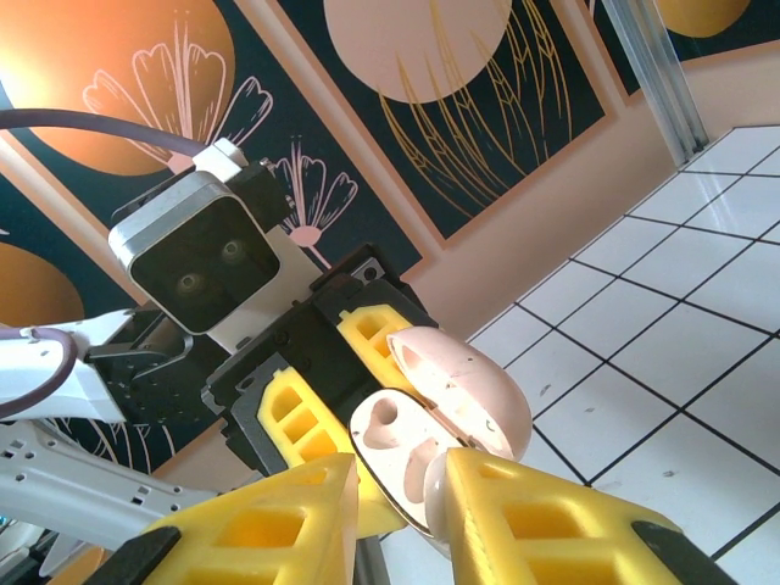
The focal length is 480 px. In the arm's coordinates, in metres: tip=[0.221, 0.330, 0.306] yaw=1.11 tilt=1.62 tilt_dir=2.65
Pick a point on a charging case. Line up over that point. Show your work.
Charging case: at (469, 405)
Going straight down, the gripper lands: below the image
Error right in the image ≈ 0.012 m
Error up in the image ≈ 0.029 m
Image right, in the arm's axes = (cos(yaw), sin(yaw)) = (cos(1.11), sin(1.11)) = (0.445, 0.896)
Image up, in the arm's axes = (-sin(yaw), cos(yaw)) = (-0.896, 0.445)
Move = error right * image right + error up * image up = 0.012 * (0.445, 0.896) + 0.029 * (-0.896, 0.445) = (-0.021, 0.024) m
New position = tip + move = (0.221, 0.330) + (-0.021, 0.024) = (0.200, 0.354) m
Length of the move = sqrt((-0.021)^2 + 0.024^2) = 0.032 m
Lined up before the move (within 0.02 m)? 0.032 >= 0.02, so no
